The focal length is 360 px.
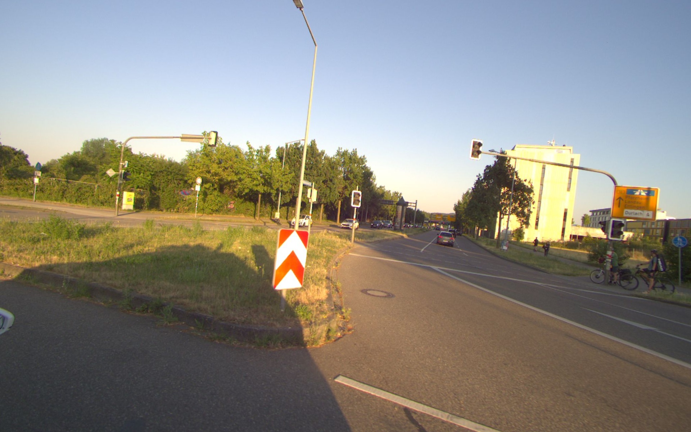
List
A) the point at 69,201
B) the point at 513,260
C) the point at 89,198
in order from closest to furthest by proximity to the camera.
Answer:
1. the point at 513,260
2. the point at 69,201
3. the point at 89,198

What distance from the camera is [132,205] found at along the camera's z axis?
96.9 ft

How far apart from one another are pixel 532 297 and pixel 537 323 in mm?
3630

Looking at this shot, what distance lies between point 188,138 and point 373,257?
1530 cm

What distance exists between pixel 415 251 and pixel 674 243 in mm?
14178

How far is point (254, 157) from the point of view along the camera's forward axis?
125 feet

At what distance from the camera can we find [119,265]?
633 cm

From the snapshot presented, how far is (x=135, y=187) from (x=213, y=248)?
1094 inches

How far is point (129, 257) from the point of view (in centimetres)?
676

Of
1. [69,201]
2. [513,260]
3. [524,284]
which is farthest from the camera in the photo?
[69,201]

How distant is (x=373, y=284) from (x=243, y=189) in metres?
32.9

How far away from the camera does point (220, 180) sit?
132 ft

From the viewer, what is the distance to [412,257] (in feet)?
61.7

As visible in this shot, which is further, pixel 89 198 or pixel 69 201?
pixel 89 198

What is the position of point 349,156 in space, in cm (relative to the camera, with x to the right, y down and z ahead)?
(53, -1249, 6624)

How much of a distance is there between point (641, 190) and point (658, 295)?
500 cm

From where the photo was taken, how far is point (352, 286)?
8.33 metres

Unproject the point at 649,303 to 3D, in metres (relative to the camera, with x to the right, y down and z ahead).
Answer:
(10.66, 2.64, 12.54)

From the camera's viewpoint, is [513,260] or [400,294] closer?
[400,294]

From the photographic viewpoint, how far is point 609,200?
16951 millimetres

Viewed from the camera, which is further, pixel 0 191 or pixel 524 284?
pixel 0 191

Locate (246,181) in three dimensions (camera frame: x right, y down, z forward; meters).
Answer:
(-10.67, -4.45, 37.65)

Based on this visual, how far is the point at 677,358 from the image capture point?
5.80 metres
